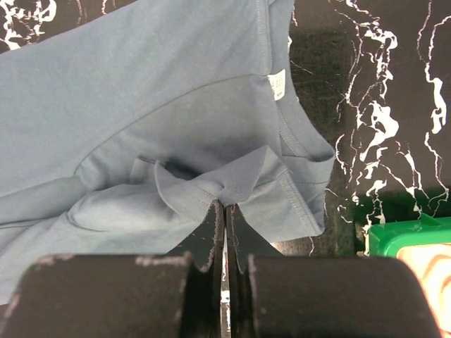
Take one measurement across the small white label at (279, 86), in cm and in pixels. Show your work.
Actual span ≈ 2.2 cm
Edge pixels: (276, 74), (283, 96)
Apparent span = √((283 − 276)² + (96 − 74)²) = 23 px
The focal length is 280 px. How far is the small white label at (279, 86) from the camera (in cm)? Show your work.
Depth = focal length × actual span ÷ apparent span = 280 × 2.2 ÷ 23 = 26.8 cm
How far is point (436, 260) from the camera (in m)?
0.27
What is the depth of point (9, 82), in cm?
27.5
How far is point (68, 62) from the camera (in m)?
0.27
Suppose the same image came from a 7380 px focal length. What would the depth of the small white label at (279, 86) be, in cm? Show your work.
Depth = focal length × actual span ÷ apparent span = 7380 × 2.2 ÷ 23 = 705.9 cm
